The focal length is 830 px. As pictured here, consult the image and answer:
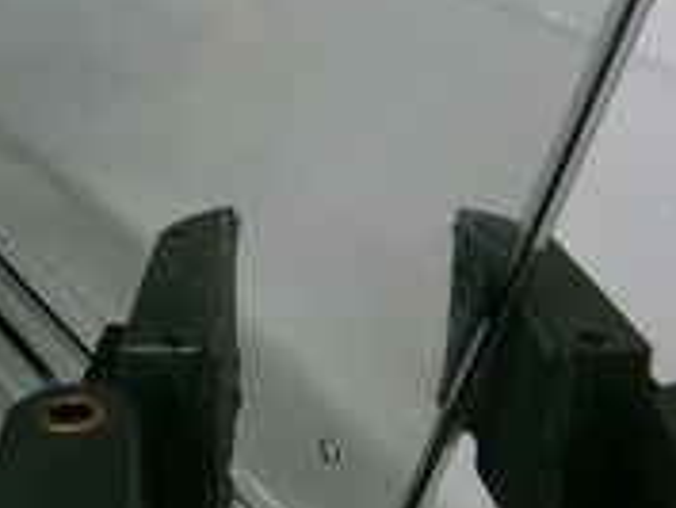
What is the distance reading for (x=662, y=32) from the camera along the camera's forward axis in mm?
244

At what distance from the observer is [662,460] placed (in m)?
0.065

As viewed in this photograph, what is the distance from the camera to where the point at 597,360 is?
7.0 cm

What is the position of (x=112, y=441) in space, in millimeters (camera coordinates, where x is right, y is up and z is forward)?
(-17, -14, 63)

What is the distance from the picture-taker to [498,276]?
8.0 cm

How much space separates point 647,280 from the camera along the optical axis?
0.614 ft

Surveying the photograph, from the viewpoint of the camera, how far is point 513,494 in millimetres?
80

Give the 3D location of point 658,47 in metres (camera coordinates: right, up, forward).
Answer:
(0.090, 0.059, 0.240)

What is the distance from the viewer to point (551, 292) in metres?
0.078

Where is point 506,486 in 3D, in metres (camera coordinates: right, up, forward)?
(0.016, -0.022, 0.081)

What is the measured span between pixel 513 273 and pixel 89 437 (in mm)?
41

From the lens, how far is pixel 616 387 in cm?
7.1

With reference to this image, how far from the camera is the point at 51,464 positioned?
60mm
